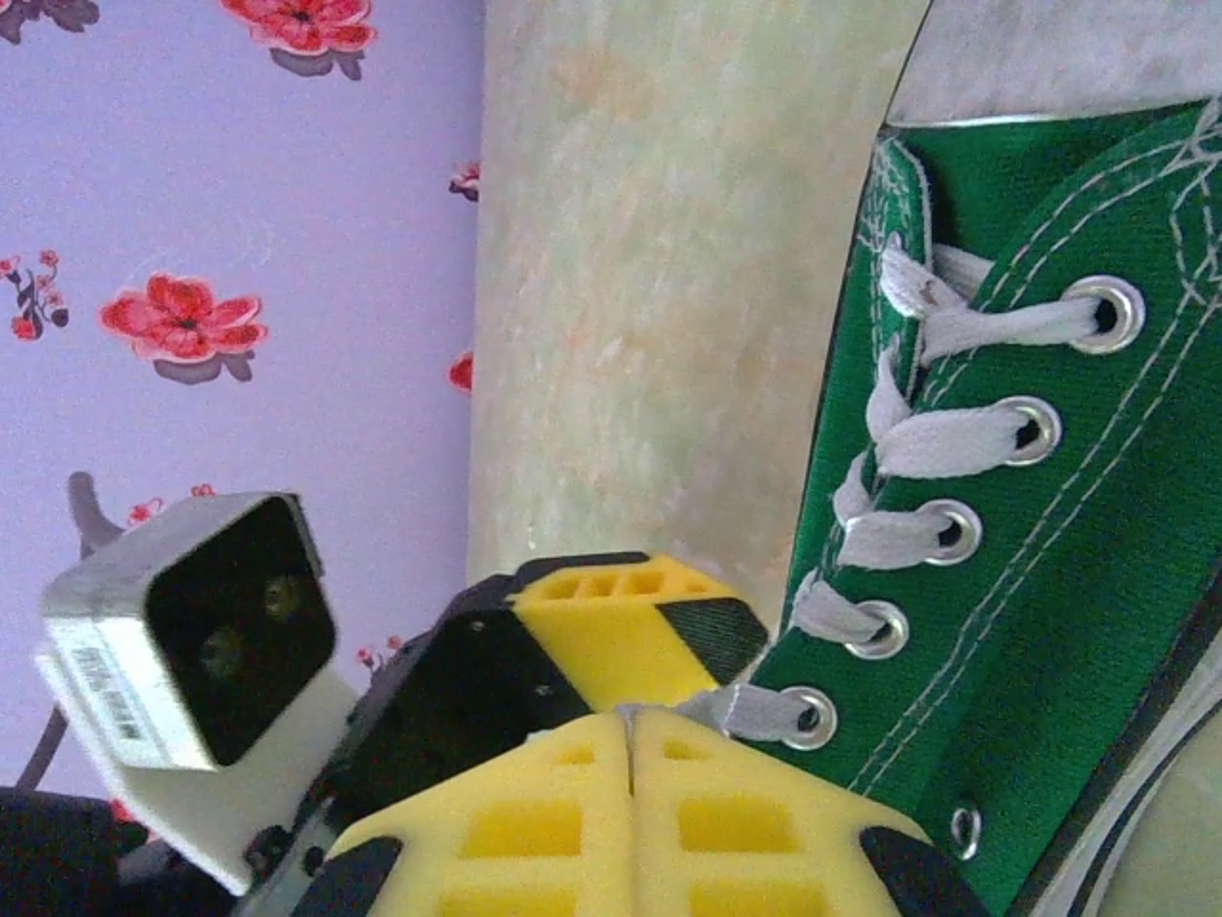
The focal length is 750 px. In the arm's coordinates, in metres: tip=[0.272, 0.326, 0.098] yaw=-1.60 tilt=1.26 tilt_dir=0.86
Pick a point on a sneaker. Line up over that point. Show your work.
Sneaker: pixel (995, 660)
Where the gripper would land: (888, 726)
Offset right in the image ~ 0.011 m
Offset up in the image ~ 0.009 m
Image right, in the arm's axes = (cos(yaw), sin(yaw)) = (cos(-1.60), sin(-1.60)) = (-0.029, -1.000)
Image up, in the arm's axes = (-sin(yaw), cos(yaw)) = (1.000, -0.029)
Move = offset right * image right + offset up * image up = 0.011 * (-0.029, -1.000) + 0.009 * (1.000, -0.029) = (0.009, -0.011) m
Target = tip + move = (0.272, 0.326) + (0.009, -0.011) = (0.281, 0.315) m
Distance to move = sqrt(0.009**2 + (-0.011)**2) = 0.014 m
Already lined up (within 0.02 m)? 0.014 < 0.02, so yes
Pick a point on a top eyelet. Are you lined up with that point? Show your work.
Top eyelet: pixel (1114, 291)
Where the gripper would land: (888, 726)
Offset right in the image ~ 0.039 m
Offset up in the image ~ 0.051 m
Image right, in the arm's axes = (cos(yaw), sin(yaw)) = (cos(-1.60), sin(-1.60)) = (-0.029, -1.000)
Image up, in the arm's axes = (-sin(yaw), cos(yaw)) = (1.000, -0.029)
Move = offset right * image right + offset up * image up = 0.039 * (-0.029, -1.000) + 0.051 * (1.000, -0.029) = (0.050, -0.040) m
Target = tip + move = (0.272, 0.326) + (0.050, -0.040) = (0.322, 0.286) m
Distance to move = sqrt(0.050**2 + (-0.040)**2) = 0.064 m
Lined up (within 0.02 m)? 0.064 >= 0.02, so no
